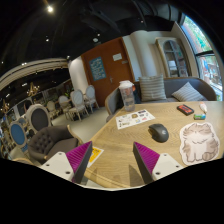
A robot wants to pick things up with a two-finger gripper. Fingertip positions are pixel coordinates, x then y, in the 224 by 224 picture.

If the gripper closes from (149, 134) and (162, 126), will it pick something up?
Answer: Yes

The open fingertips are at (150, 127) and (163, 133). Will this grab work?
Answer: No

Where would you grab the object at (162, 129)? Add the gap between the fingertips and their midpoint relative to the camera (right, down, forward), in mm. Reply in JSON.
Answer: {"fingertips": [[153, 138], [168, 130]], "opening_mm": 84, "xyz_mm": [201, 93, 308]}

